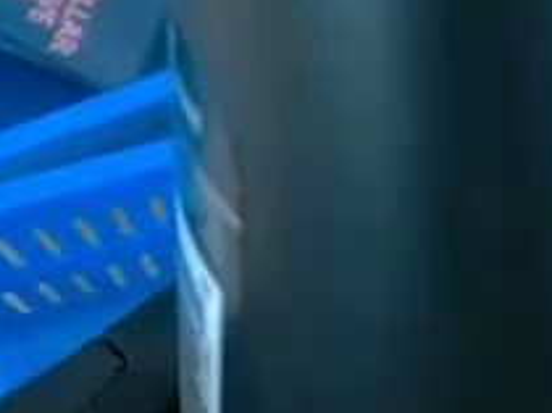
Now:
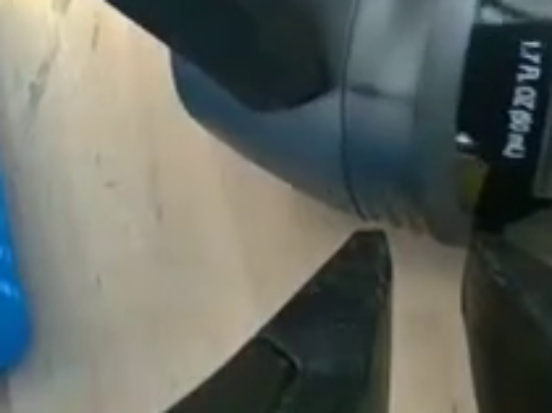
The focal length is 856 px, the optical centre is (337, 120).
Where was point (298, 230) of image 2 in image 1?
out of view
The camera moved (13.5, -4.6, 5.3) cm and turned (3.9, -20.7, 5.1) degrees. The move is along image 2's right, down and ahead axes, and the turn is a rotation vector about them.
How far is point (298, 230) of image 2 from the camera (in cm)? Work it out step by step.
In image 1: out of view, so can't triangulate
Depth by eye ≈ 13.9 cm
